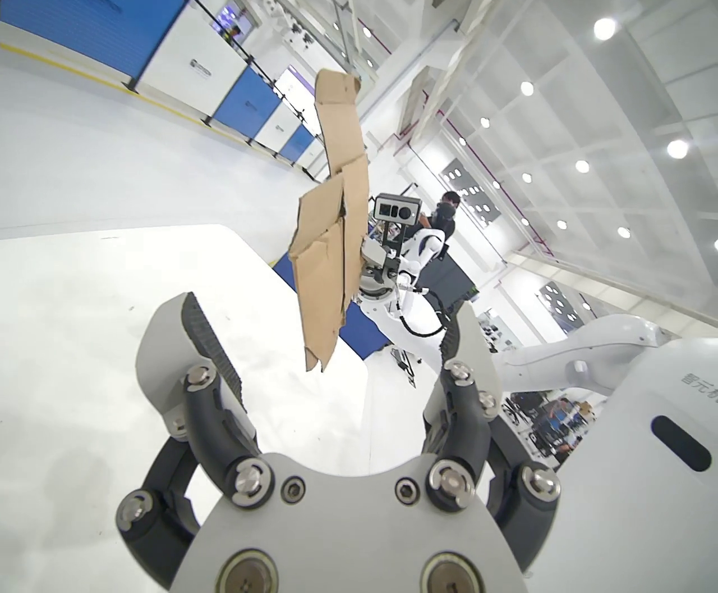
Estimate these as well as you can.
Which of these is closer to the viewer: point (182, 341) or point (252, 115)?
point (182, 341)
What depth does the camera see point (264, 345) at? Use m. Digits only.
0.5
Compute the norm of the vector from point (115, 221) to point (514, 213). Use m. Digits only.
7.3
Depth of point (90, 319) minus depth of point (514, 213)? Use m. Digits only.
-5.9
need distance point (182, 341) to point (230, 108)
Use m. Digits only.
5.2
